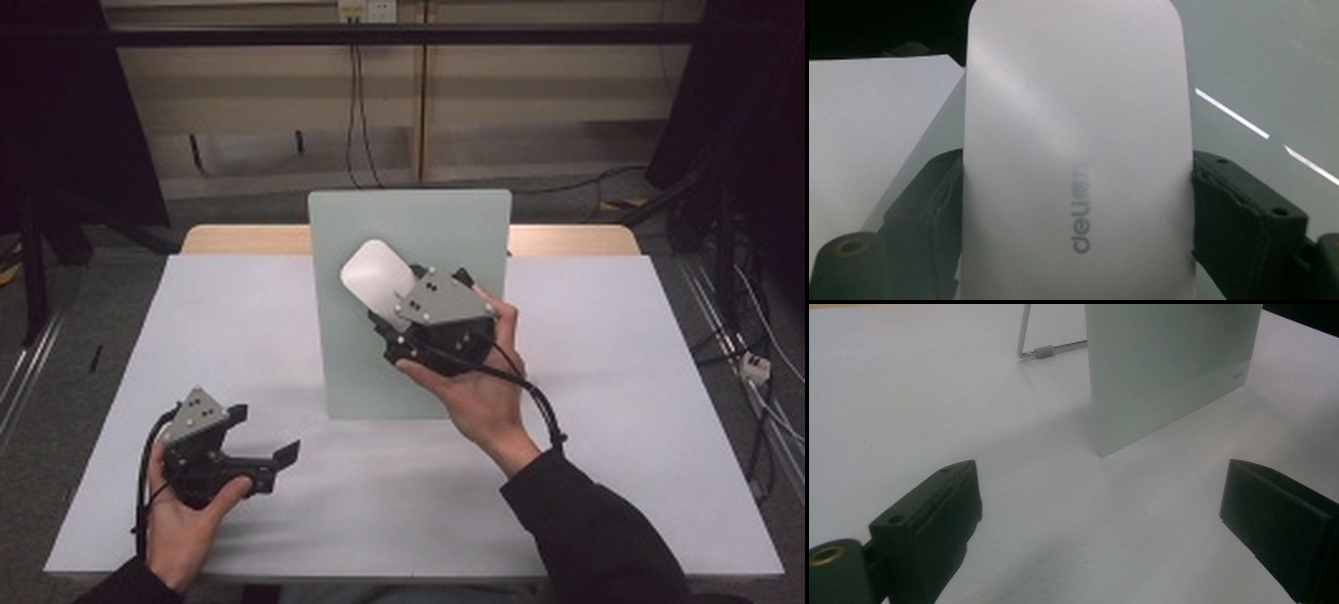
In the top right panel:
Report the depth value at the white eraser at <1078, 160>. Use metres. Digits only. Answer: 0.088
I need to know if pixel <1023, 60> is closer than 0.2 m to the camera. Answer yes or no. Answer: yes
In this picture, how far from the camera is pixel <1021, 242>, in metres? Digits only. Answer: 0.085
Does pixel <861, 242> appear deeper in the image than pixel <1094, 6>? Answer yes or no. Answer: no
